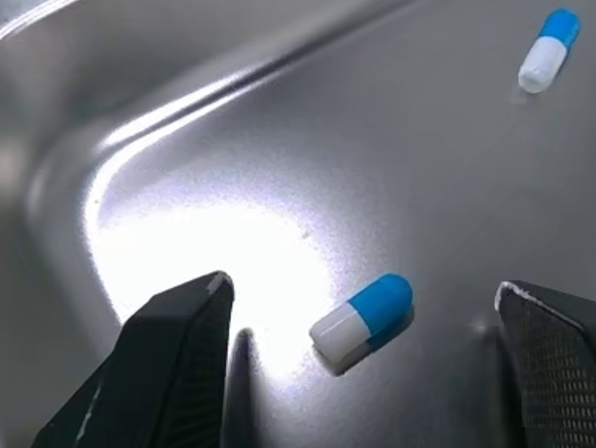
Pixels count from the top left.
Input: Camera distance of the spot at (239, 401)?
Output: 106 mm
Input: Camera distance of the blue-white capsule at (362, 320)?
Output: 108 mm
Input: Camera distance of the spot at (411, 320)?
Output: 112 mm
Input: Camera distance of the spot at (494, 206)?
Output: 123 mm
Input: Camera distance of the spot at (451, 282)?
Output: 116 mm
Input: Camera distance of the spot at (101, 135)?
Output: 129 mm
